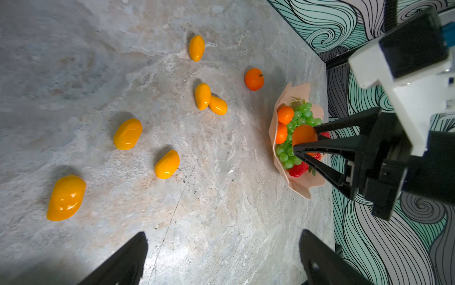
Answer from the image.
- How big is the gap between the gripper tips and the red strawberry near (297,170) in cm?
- Roughly 32.0 cm
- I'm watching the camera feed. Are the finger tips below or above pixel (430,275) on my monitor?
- Above
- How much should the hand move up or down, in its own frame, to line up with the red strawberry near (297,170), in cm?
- Down: 12.5 cm
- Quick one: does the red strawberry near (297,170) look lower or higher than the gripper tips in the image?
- Higher
